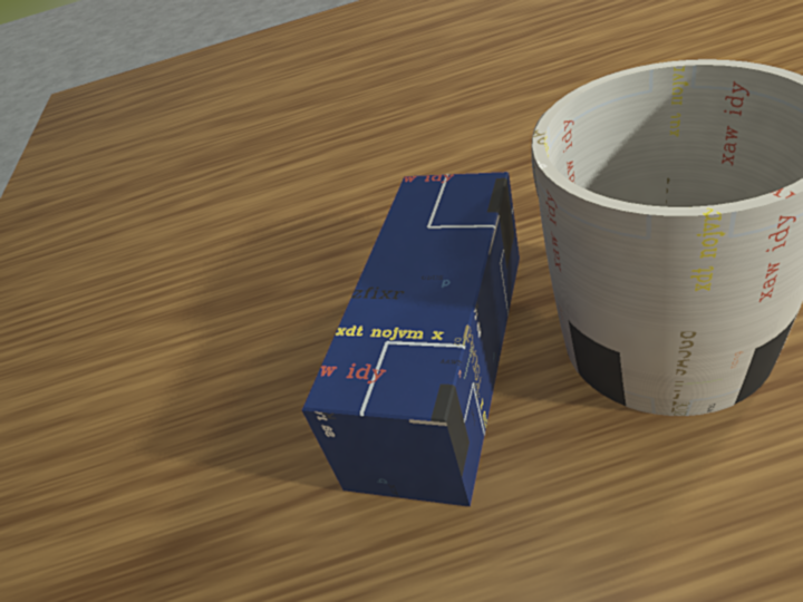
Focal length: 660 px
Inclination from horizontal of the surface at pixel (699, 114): 89°
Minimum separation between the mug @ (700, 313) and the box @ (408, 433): 11 mm
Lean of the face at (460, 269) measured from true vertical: 90°
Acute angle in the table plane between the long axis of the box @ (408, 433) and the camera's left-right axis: 75°
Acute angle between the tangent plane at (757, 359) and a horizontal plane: 85°
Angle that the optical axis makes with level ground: 41°
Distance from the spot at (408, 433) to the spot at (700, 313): 100 mm
